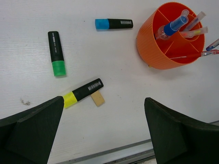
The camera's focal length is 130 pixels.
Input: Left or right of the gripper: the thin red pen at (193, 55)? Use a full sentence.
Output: To grasp the thin red pen at (193, 55), the jaws have to slide right.
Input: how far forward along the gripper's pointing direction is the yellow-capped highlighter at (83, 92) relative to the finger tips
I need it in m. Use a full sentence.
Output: Along where the gripper points, the separation between its tips and the yellow-capped highlighter at (83, 92) is 0.096 meters.
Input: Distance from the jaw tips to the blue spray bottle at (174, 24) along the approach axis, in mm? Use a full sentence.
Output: The remaining forward travel before the fingers are even with the blue spray bottle at (174, 24) is 158 millimeters.
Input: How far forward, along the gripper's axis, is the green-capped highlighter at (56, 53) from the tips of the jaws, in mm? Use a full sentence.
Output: Depth-wise, along the approach, the green-capped highlighter at (56, 53) lies in front of the fingers by 160 millimeters.
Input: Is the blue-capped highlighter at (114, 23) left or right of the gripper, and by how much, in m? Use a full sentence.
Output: The sideways correction needed to align the end effector with the blue-capped highlighter at (114, 23) is 0.019 meters to the right.
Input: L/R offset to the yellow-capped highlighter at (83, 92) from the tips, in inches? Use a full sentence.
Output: To be in line with the yellow-capped highlighter at (83, 92), the fingertips should slide 2.0 inches to the left.
